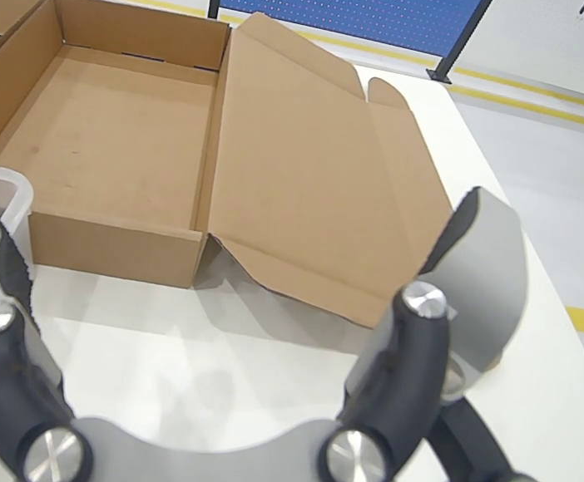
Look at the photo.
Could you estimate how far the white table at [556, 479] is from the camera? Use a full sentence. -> From the viewpoint of this photo, the white table at [556, 479] is 31.5 centimetres away.
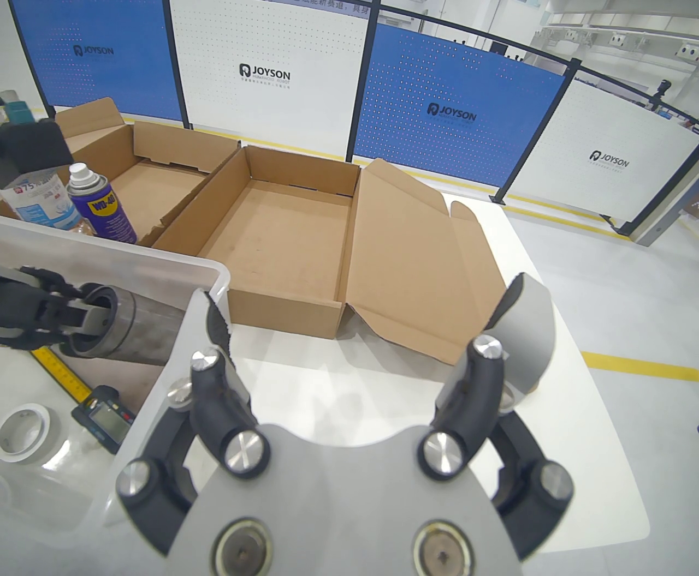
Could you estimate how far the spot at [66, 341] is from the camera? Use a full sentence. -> From the viewpoint of this photo, the spot at [66, 341] is 14.3 centimetres away.
